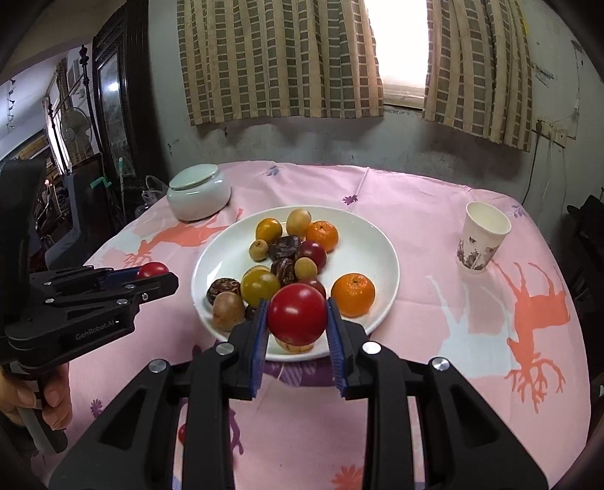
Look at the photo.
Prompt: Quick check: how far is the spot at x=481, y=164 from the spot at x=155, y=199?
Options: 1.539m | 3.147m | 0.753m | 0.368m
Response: 1.539m

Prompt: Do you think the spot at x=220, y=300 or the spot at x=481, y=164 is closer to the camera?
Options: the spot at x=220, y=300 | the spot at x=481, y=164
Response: the spot at x=220, y=300

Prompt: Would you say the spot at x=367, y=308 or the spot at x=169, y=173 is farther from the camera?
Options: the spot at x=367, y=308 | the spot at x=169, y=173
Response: the spot at x=169, y=173

